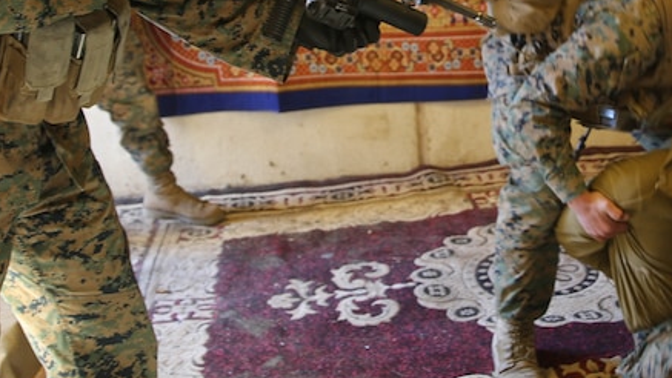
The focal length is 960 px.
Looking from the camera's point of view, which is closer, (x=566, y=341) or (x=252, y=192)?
(x=566, y=341)

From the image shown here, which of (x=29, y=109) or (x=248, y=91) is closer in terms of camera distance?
(x=29, y=109)

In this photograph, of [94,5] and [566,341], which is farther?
[566,341]

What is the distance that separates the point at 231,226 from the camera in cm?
370

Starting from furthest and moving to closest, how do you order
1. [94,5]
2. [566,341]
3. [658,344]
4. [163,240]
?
[163,240]
[566,341]
[658,344]
[94,5]

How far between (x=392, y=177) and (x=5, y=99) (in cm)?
240

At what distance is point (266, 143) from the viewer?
4000 mm

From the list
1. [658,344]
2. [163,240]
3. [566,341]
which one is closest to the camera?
[658,344]

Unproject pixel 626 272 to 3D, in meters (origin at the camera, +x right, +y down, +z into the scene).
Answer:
(0.64, 0.19, 2.06)

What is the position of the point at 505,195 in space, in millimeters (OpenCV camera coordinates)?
(422, 20, 2384)

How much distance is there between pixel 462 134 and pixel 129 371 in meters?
2.28

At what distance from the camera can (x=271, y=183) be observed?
405cm

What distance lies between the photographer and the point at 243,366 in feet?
9.07

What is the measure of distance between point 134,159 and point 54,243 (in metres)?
1.87

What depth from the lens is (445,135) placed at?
156 inches

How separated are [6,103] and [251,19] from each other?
0.46m

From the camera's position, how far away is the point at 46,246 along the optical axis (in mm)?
1827

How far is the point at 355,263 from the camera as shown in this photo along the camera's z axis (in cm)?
327

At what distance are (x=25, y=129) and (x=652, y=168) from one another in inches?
48.2

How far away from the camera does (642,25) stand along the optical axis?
204cm

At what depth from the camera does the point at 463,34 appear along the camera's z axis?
150 inches

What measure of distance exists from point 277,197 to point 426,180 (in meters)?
0.58

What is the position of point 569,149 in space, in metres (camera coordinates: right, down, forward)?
(0.53, -0.09, 2.14)
